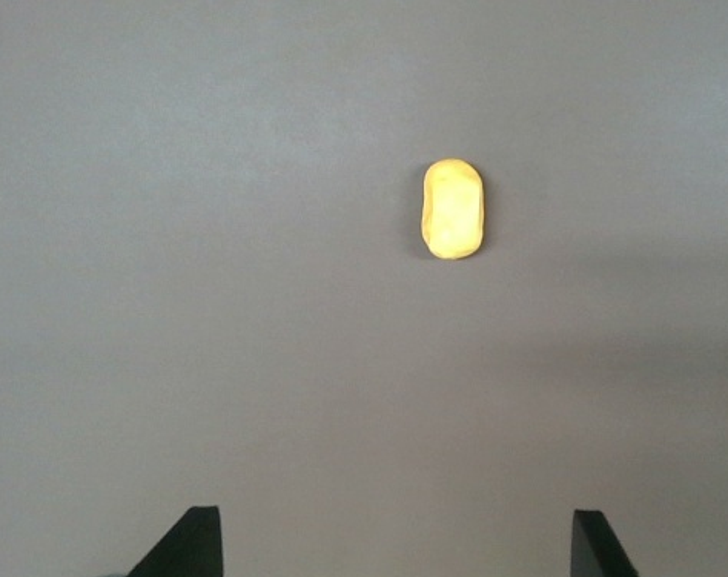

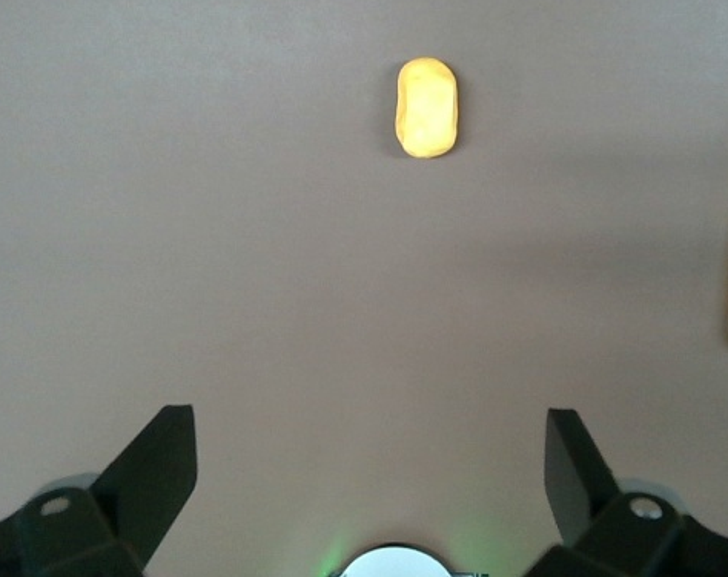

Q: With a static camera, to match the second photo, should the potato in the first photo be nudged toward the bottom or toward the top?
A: Toward the top
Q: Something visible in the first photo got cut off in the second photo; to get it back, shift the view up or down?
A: Up
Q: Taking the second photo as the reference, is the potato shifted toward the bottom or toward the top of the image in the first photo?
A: Toward the bottom
